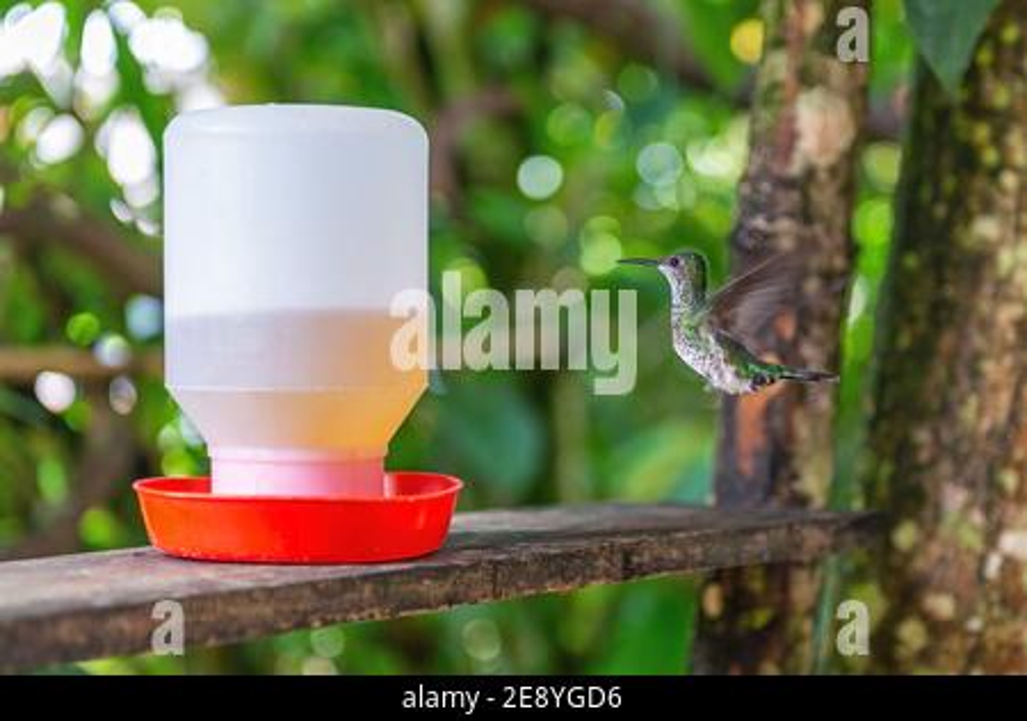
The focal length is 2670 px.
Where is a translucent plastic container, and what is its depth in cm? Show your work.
Location: (293, 288)
Opposite edges: (293, 106), (293, 493)
Apparent span = 493 - 106 = 387 px
True span ≈ 17.1 cm
Distance from the camera = focal length * true span / apparent span = 2670 * 17.1 / 387 = 118.0 cm
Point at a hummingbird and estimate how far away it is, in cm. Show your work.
Location: (726, 320)
Opposite edges: (667, 256), (802, 382)
Apparent span = sqrt((802 - 667)^2 + (382 - 256)^2) = 185 px
True span ≈ 8.4 cm
Distance from the camera = focal length * true span / apparent span = 2670 * 8.4 / 185 = 121.2 cm
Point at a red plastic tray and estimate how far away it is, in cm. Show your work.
Location: (300, 521)
Opposite edges: (147, 523), (450, 519)
Apparent span = sqrt((450 - 147)^2 + (523 - 519)^2) = 303 px
True span ≈ 13.0 cm
Distance from the camera = focal length * true span / apparent span = 2670 * 13.0 / 303 = 114.6 cm
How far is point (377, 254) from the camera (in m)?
1.193
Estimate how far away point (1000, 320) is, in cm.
145.2
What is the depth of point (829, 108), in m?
1.436
